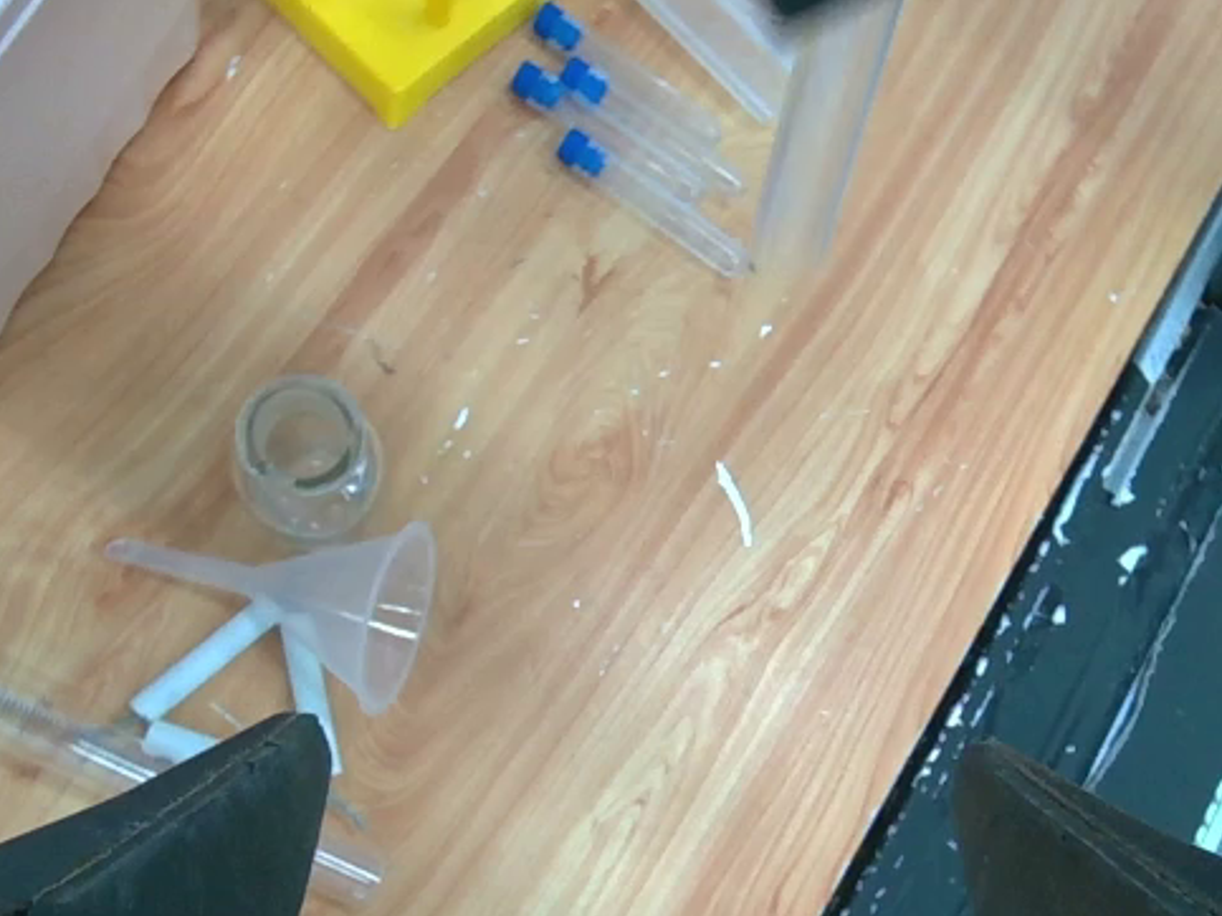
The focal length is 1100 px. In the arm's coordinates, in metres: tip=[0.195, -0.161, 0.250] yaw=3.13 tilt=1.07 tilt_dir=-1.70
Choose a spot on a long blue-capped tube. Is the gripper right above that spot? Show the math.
Long blue-capped tube: at (631, 185)
Spot straight below the gripper: (490, 786)
Error right in the picture ≈ 0.042 m
Error up in the picture ≈ 0.231 m
Picture right, in the arm's axes = (cos(yaw), sin(yaw)) = (cos(3.13), sin(3.13)) = (-1.000, 0.012)
Picture up, in the arm's axes = (-sin(yaw), cos(yaw)) = (-0.012, -1.000)
Move = error right × picture right + error up × picture up = 0.042 × (-1.000, 0.012) + 0.231 × (-0.012, -1.000) = (-0.045, -0.230) m
Target = tip + move = (0.195, -0.161) + (-0.045, -0.230) = (0.150, -0.391) m
Distance to move = √((-0.045)² + (-0.230)²) = 0.234 m
Lined up (within 0.02 m)? 0.234 ≥ 0.02, so no
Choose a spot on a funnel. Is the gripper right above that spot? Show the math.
Funnel: at (347, 590)
Spot straight below the gripper: (490, 786)
Error right in the picture ≈ -0.052 m
Error up in the picture ≈ 0.060 m
Picture right, in the arm's axes = (cos(yaw), sin(yaw)) = (cos(3.13), sin(3.13)) = (-1.000, 0.012)
Picture up, in the arm's axes = (-sin(yaw), cos(yaw)) = (-0.012, -1.000)
Move = error right × picture right + error up × picture up = -0.052 × (-1.000, 0.012) + 0.060 × (-0.012, -1.000) = (0.051, -0.061) m
Target = tip + move = (0.195, -0.161) + (0.051, -0.061) = (0.246, -0.222) m
Distance to move = √(0.051² + (-0.061)²) = 0.080 m
Lined up (within 0.02 m)? 0.080 ≥ 0.02, so no
